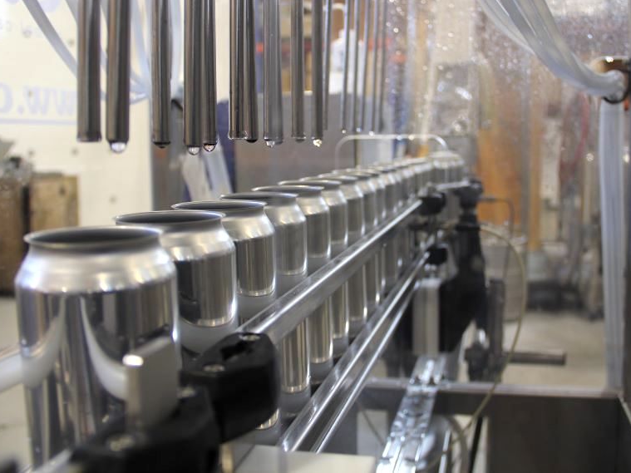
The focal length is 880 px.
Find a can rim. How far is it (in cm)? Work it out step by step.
Position in the image: (92, 238)
Opposite edges: (24, 240), (159, 235)
Apparent size = √((159 - 24)² + (240 - 235)²) = 135 px
Real size ≈ 6.0 cm
Depth = focal length × real size / apparent size = 880 × 6.0 / 135 = 39.1 cm
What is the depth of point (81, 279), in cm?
36.1
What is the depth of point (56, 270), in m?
0.362
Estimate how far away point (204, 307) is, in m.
0.432
